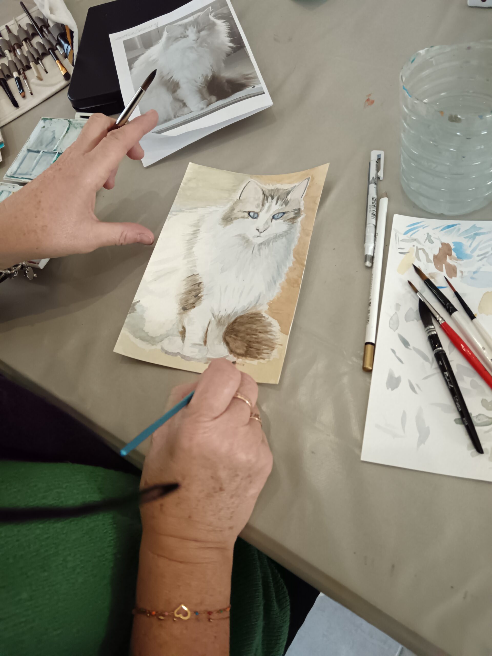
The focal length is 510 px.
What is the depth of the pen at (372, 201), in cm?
44.5
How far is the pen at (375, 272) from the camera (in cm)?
41.8
